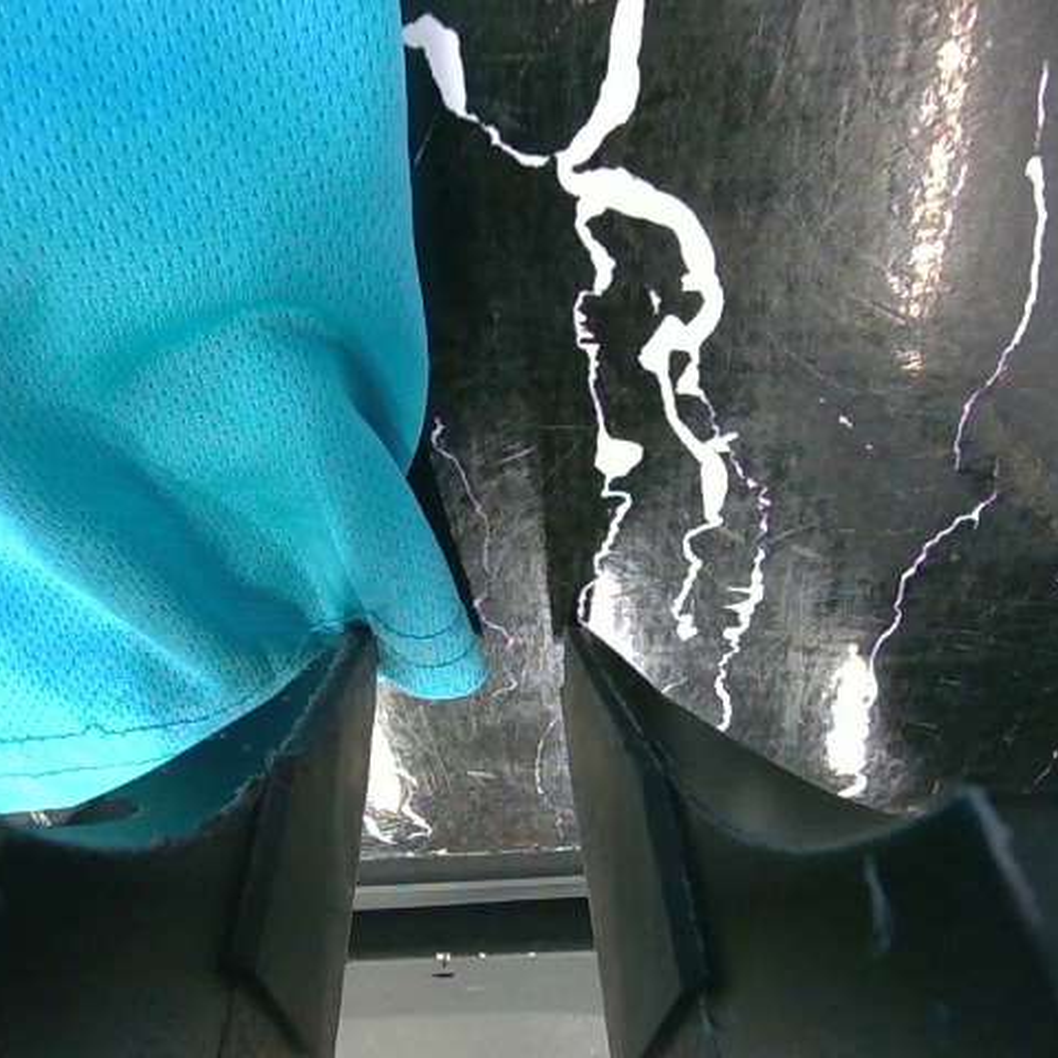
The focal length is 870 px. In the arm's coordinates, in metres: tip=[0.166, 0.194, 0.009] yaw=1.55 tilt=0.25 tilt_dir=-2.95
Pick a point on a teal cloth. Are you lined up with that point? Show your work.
Teal cloth: pixel (98, 362)
Going straight down, the gripper lands at: (465, 650)
Gap right in the picture: about -0.043 m
Gap up in the picture: about 0.059 m
Picture right, in the arm's axes = (cos(yaw), sin(yaw)) = (cos(1.55), sin(1.55)) = (0.021, 1.000)
Picture up, in the arm's axes = (-sin(yaw), cos(yaw)) = (-1.000, 0.021)
Move = gap right * picture right + gap up * picture up = -0.043 * (0.021, 1.000) + 0.059 * (-1.000, 0.021) = (-0.060, -0.042) m
Goal = tip + move = (0.166, 0.194) + (-0.060, -0.042) = (0.106, 0.152) m
Length of the move = sqrt((-0.060)^2 + (-0.042)^2) = 0.073 m
Lined up (within 0.02 m)? 0.073 >= 0.02, so no
